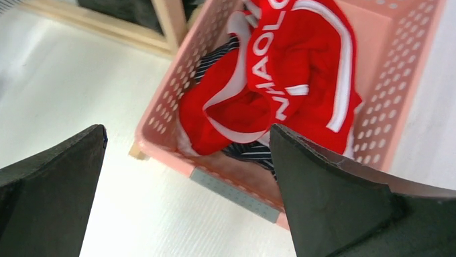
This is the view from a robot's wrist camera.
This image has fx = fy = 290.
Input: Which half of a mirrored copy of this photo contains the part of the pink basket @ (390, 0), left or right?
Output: left
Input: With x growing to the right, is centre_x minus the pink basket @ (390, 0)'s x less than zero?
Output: yes
